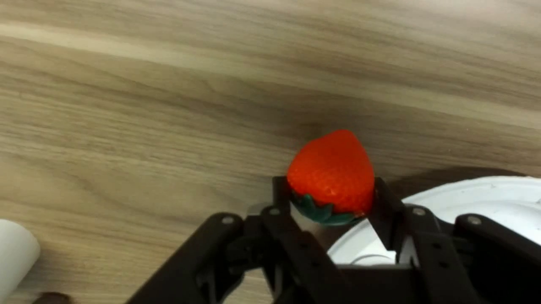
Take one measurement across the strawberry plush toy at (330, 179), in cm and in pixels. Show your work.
Real size ≈ 4.4 cm
Edges: (314, 139), (348, 223)
Size in pixels = √((348 − 314)² + (223 − 139)²) = 91 px
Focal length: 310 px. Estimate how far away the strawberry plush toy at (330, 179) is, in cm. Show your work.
Distance from the camera = focal length × real size ÷ size in pixels = 310 × 4.4 ÷ 91 = 15.0 cm
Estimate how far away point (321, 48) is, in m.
0.166
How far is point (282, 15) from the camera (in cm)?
16.0
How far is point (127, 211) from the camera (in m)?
0.217
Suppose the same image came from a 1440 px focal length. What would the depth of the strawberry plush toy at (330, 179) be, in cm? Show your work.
Distance from the camera = focal length × real size ÷ size in pixels = 1440 × 4.4 ÷ 91 = 69.6 cm
